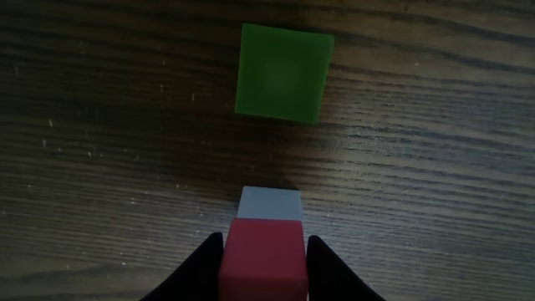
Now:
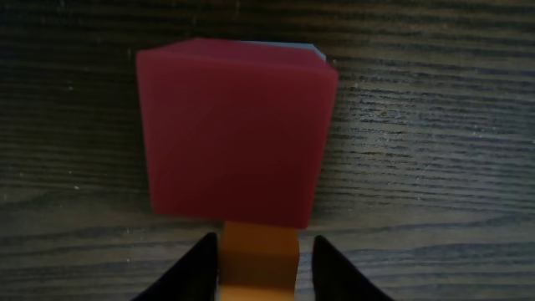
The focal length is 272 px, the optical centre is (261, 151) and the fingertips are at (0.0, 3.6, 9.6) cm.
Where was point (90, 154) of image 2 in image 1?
[138, 242]
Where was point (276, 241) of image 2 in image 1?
out of view
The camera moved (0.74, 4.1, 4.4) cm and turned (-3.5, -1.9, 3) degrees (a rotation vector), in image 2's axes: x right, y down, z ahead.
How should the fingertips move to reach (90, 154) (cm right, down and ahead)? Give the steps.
In image 1: (138, 242)
Lens distortion: small
Corrected for the turn = (138, 242) rotated by (3.5, 1.9, -3) degrees = (155, 229)
Disparity in y = 229 - 154 = 75 px
Pixels from centre = 229 - 151 = 78 px
Depth = (focal length × move down - pixels from centre × move ahead) / disparity = (272 × 4.1 - 78 × 4.4) / 75 = (1115.2 - 343.2) / 75 = 772 / 75 = 10.3 cm
Right of the camera = (x - centre x) × depth / focal length = (90 - 261) × 10.3 / 272 = -6.5 cm
Down from the camera = (y - centre y) × depth / focal length = (154 - 151) × 10.3 / 272 = 0.1 cm
From the fingertips = (right, down, depth) - fingertips = (-6.5, 0.1, 10.3) - (0.0, 3.6, 9.6) = (-6.5, -3.5, 0.7) cm
Would the fingertips close on that exact spot? no
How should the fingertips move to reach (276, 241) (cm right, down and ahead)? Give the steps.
In image 1: out of view, so can't triangulate
Depth ≈ 8.6 cm
Right of the camera = (x - centre x) × depth / focal length = (276 - 261) × 8.6 / 272 = 0.5 cm
Down from the camera = (y - centre y) × depth / focal length = (241 - 151) × 8.6 / 272 = 2.8 cm
From the fingertips = (right, down, depth) - fingertips = (0.5, 2.8, 8.6) - (0.0, 3.6, 9.6) = (0.5, -0.8, -1.0) cm
Would the fingertips close on that exact spot? maybe
